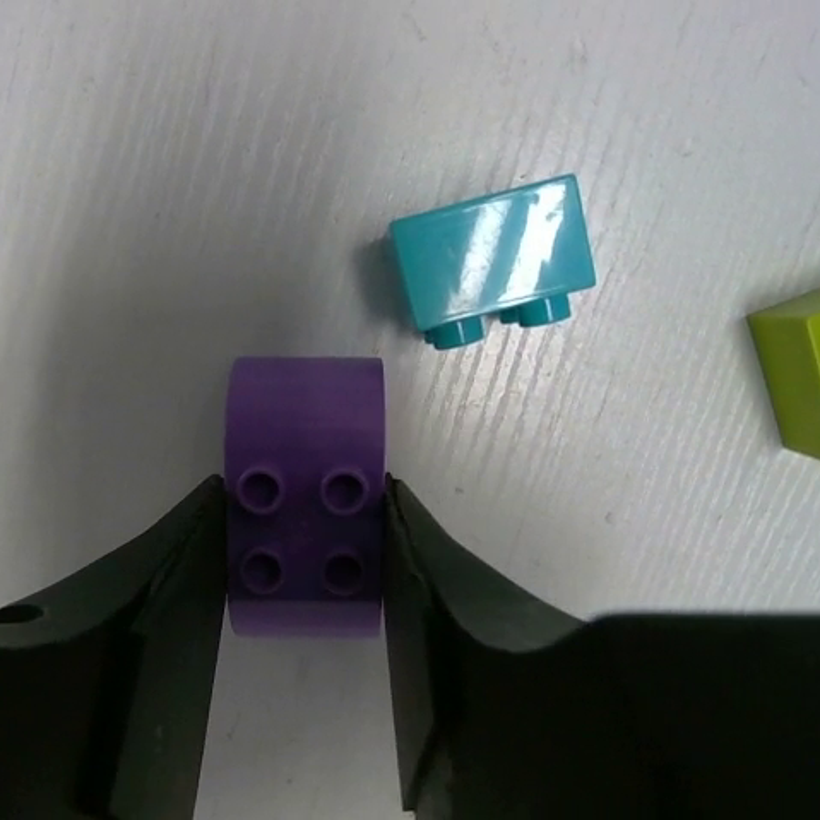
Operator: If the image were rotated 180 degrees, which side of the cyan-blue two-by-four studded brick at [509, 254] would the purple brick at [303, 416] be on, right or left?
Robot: Right.
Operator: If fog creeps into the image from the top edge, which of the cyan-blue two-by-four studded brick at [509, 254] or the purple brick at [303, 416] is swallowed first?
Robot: The cyan-blue two-by-four studded brick.
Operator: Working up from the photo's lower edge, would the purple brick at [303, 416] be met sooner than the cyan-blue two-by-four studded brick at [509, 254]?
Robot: Yes.
